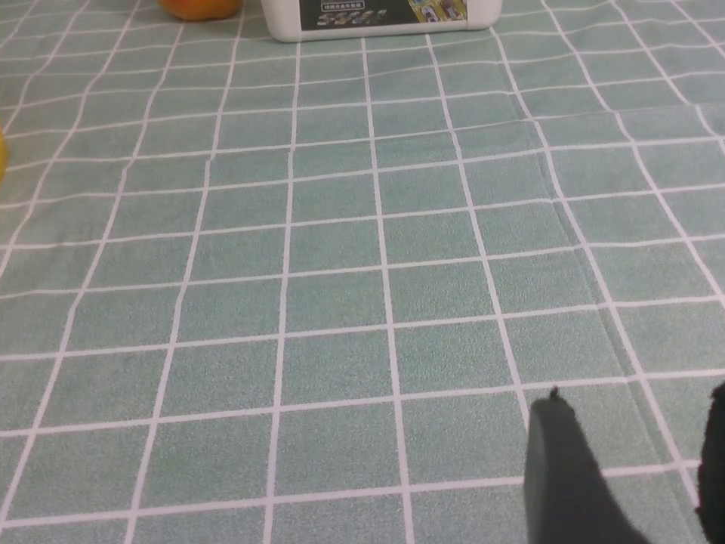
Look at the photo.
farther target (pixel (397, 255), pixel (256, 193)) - pixel (256, 193)
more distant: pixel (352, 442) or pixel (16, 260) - pixel (16, 260)
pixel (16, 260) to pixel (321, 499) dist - 228 mm
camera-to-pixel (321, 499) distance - 239 mm
